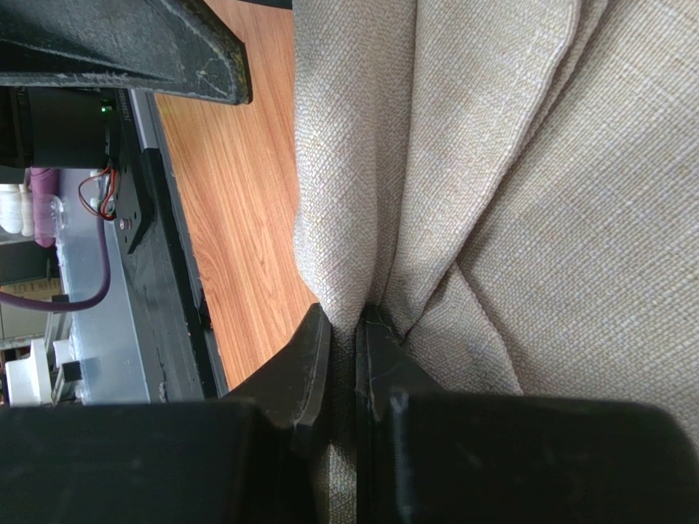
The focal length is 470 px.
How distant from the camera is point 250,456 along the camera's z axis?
3.5 cm

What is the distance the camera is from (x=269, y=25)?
193 millimetres

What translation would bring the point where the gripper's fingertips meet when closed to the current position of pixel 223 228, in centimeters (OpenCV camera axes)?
(-6.5, -3.4, 9.9)

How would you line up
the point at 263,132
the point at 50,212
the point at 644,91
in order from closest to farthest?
the point at 644,91 < the point at 263,132 < the point at 50,212

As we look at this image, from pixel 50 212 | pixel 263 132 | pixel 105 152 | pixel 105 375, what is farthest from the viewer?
pixel 50 212

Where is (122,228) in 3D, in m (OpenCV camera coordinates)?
(-0.175, -0.026, 0.358)

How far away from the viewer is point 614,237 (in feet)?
0.311

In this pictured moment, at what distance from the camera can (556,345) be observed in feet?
0.351

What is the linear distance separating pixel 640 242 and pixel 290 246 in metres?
0.133

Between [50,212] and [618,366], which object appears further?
[50,212]

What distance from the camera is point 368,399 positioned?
0.251 ft

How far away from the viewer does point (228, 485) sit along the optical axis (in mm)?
31

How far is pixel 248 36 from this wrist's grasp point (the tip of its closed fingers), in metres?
0.138

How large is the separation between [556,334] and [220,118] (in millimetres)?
196

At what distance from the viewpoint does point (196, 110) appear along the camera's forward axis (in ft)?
0.869

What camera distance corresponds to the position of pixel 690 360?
0.086 m

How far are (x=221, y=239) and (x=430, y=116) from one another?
0.162m

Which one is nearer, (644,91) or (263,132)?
(644,91)

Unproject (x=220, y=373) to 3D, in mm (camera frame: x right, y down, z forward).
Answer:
(-80, 70, 292)

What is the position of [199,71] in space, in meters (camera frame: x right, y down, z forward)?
(-0.030, -0.038, 0.092)

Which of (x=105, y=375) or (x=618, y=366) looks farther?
(x=105, y=375)

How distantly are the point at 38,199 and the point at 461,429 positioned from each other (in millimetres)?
831

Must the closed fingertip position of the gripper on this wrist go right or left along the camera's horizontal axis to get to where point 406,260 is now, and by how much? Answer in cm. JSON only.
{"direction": "right", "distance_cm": 1.8}

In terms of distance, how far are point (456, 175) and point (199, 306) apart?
237mm

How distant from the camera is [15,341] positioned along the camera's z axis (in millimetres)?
3281

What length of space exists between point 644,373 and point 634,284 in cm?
1.8

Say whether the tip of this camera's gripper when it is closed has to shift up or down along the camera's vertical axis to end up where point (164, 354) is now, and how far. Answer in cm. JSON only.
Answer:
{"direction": "down", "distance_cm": 5.1}
